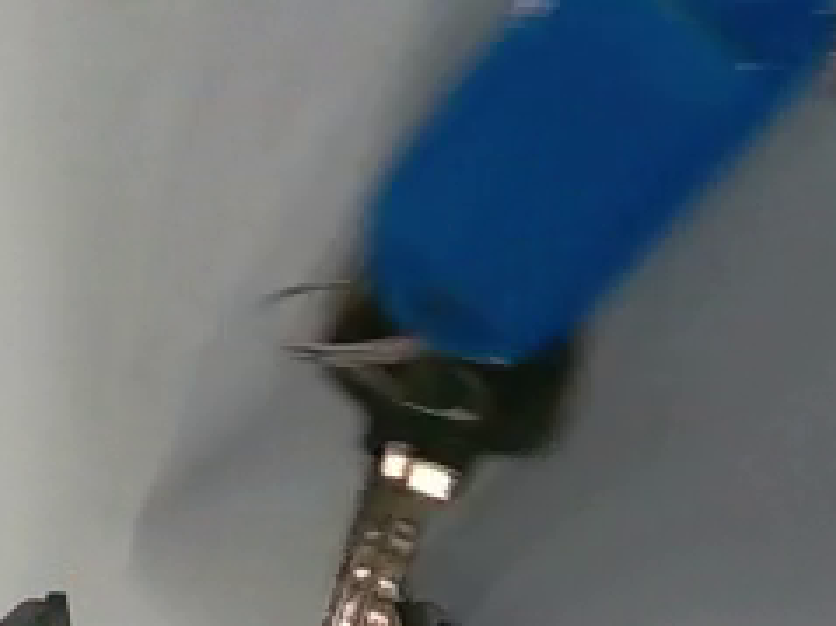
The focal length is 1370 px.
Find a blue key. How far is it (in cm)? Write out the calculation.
Location: (687, 15)
Edge pixels: (508, 26), (695, 205)
Span in the image = √((695 - 508)² + (205 - 26)²) = 259 px
Physical span ≈ 2.3 cm
Depth = focal length × physical span / span in the image = 1370 × 2.3 / 259 = 12.2 cm
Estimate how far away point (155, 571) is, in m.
0.165
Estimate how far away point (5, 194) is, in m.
0.153
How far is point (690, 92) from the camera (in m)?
0.113
